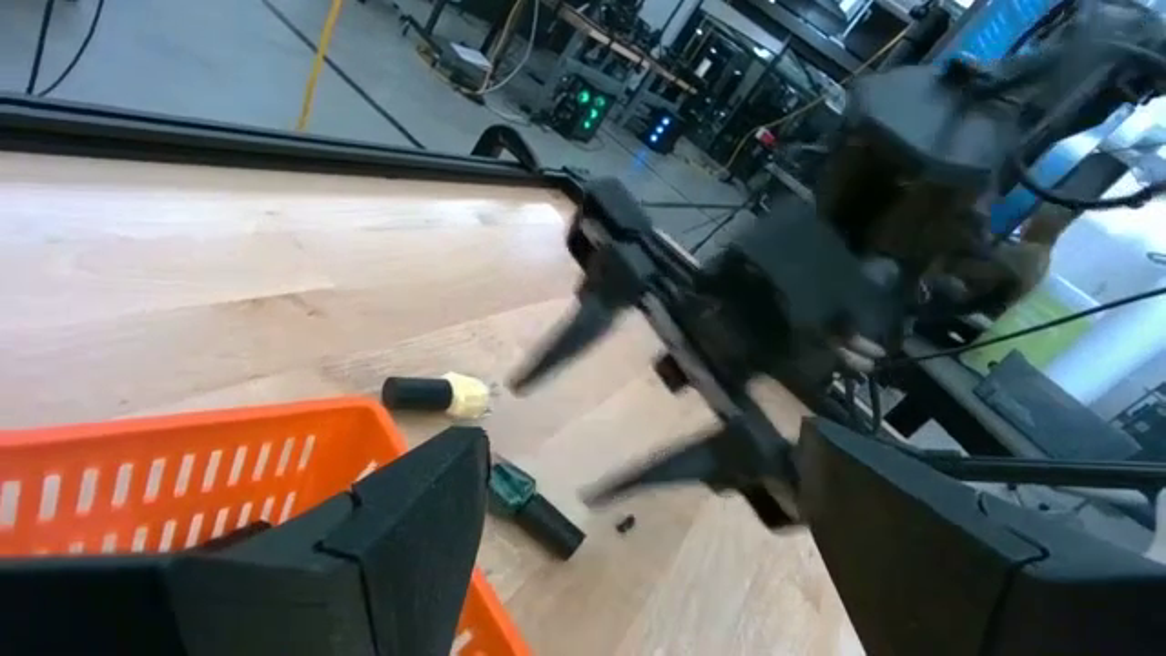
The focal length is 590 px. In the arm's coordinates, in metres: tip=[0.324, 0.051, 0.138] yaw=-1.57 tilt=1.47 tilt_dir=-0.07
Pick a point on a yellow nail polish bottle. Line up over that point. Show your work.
Yellow nail polish bottle: pixel (438, 394)
Going straight down, the gripper lands: below the image
Error right in the image ~ -0.018 m
Error up in the image ~ 0.158 m
Image right, in the arm's axes = (cos(yaw), sin(yaw)) = (cos(-1.57), sin(-1.57)) = (0.001, -1.000)
Image up, in the arm's axes = (-sin(yaw), cos(yaw)) = (1.000, 0.001)
Move = error right * image right + error up * image up = -0.018 * (0.001, -1.000) + 0.158 * (1.000, 0.001) = (0.158, 0.018) m
New position = tip + move = (0.324, 0.051) + (0.158, 0.018) = (0.482, 0.069) m
Distance to move = sqrt(0.158**2 + 0.018**2) = 0.159 m
Lined up already (within 0.02 m)? 0.159 >= 0.02, so no
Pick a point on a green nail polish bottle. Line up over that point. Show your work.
Green nail polish bottle: pixel (529, 505)
Going straight down, the gripper lands: below the image
Error right in the image ~ 0.041 m
Error up in the image ~ 0.121 m
Image right, in the arm's axes = (cos(yaw), sin(yaw)) = (cos(-1.57), sin(-1.57)) = (0.001, -1.000)
Image up, in the arm's axes = (-sin(yaw), cos(yaw)) = (1.000, 0.001)
Move = error right * image right + error up * image up = 0.041 * (0.001, -1.000) + 0.121 * (1.000, 0.001) = (0.121, -0.041) m
New position = tip + move = (0.324, 0.051) + (0.121, -0.041) = (0.445, 0.010) m
Distance to move = sqrt(0.121**2 + (-0.041)**2) = 0.128 m
Lined up already (within 0.02 m)? 0.128 >= 0.02, so no
